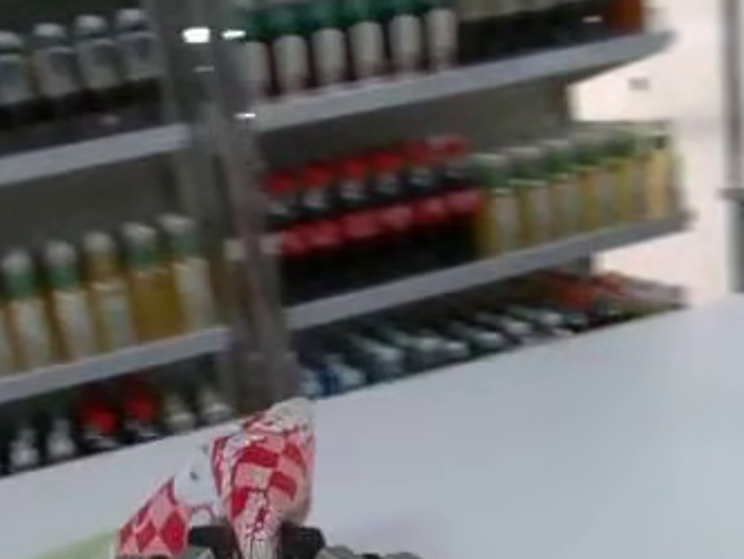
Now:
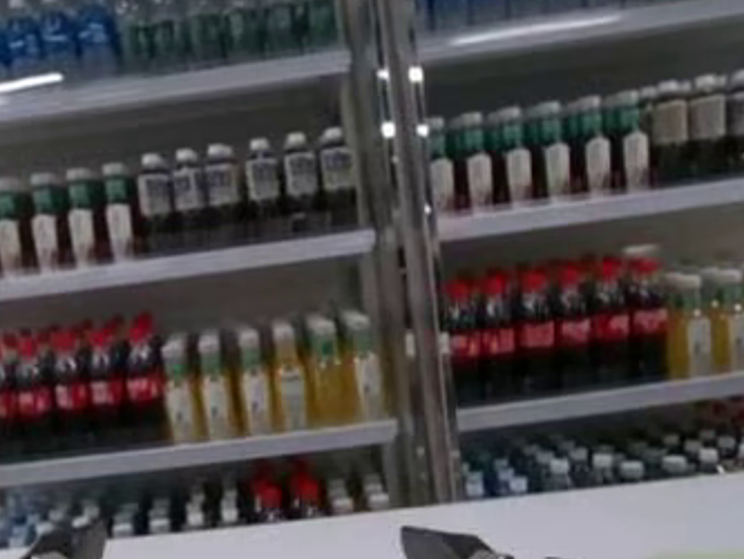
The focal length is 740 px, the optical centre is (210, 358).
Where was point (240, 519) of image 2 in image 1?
[75, 451]
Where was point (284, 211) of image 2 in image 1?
[87, 107]
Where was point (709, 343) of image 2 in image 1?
[514, 219]
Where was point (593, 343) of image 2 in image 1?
[412, 228]
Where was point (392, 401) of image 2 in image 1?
[221, 307]
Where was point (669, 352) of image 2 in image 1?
[479, 231]
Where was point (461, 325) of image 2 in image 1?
[285, 220]
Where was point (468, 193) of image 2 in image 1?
[282, 78]
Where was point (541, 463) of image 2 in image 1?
[372, 354]
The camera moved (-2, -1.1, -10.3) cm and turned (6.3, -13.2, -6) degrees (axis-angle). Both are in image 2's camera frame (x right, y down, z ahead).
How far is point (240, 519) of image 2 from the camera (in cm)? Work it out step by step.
Match in image 1: (75, 451)
Lens distortion: small
Without the rotation = (75, 451) rotated by (-6.3, 13.2, 6) degrees = (233, 527)
Disparity in y = 527 - 519 = 8 px, too small to triangulate
Depth by eye ≈ 144.7 cm
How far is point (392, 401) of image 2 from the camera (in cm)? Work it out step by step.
Match in image 1: (221, 307)
Lens distortion: small
Without the rotation = (221, 307) rotated by (-6.3, 13.2, 6) degrees = (396, 399)
Disparity in x = 396 - 392 = 4 px, too small to triangulate
Depth by eye ≈ 138.2 cm
